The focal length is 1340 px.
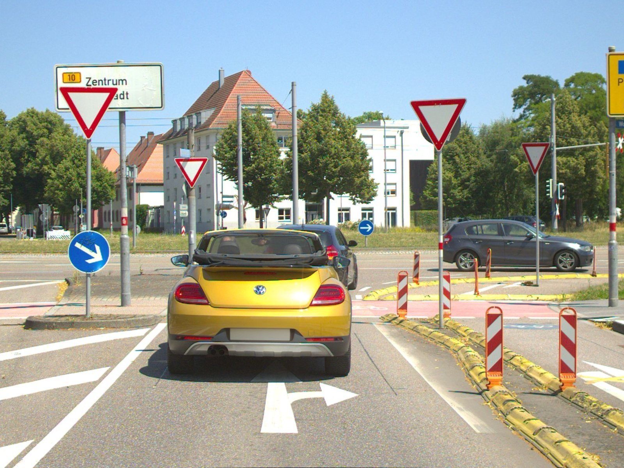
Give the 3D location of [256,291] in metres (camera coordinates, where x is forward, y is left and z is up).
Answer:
(12.43, 0.52, -0.53)

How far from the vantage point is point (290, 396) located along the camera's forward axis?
459 inches

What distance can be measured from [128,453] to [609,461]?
313 cm

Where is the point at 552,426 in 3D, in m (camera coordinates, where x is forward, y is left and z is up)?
(10.11, -1.82, -1.44)

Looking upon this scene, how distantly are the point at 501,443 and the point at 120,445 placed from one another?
8.62ft

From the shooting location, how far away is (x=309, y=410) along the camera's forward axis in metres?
11.0

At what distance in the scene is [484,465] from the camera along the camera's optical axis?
8.42 m

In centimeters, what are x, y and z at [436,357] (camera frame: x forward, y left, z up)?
(1510, -140, -139)

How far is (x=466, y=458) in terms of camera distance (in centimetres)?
879

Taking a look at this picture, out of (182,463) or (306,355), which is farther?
(306,355)

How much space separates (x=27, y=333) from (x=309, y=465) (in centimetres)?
1037

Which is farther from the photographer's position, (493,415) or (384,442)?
(493,415)

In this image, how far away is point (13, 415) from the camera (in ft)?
34.2

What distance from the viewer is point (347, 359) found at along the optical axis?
12375 mm

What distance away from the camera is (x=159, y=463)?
27.6 ft

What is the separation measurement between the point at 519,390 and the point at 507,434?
8.22 ft

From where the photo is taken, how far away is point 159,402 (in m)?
11.2

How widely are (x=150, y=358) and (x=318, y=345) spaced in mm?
2892

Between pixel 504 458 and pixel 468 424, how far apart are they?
1.42 m

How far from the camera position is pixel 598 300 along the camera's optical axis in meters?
25.1

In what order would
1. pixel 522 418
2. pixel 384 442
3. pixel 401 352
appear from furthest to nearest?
pixel 401 352 > pixel 522 418 > pixel 384 442

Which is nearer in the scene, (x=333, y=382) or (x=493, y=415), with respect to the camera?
(x=493, y=415)

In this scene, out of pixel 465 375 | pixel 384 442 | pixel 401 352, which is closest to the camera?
pixel 384 442
